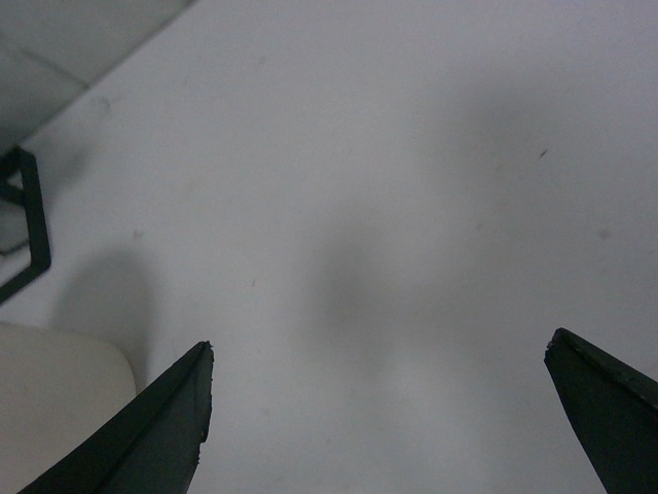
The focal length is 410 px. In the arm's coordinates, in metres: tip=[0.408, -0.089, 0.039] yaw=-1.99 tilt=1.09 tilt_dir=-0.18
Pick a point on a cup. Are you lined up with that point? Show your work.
Cup: pixel (50, 411)
Going straight down, the gripper lands at: (438, 407)
Gap right in the picture: about -0.160 m
Gap up in the picture: about -0.005 m
Picture right, in the arm's axes = (cos(yaw), sin(yaw)) = (cos(-1.99), sin(-1.99)) = (-0.407, -0.913)
Picture up, in the arm's axes = (-sin(yaw), cos(yaw)) = (0.913, -0.407)
Move = gap right * picture right + gap up * picture up = -0.160 * (-0.407, -0.913) + (-0.005) * (0.913, -0.407) = (0.061, 0.148) m
Goal = tip + move = (0.408, -0.089) + (0.061, 0.148) = (0.469, 0.059) m
Distance to move = sqrt(0.061^2 + 0.148^2) = 0.160 m
Lined up (within 0.02 m)? 0.160 >= 0.02, so no
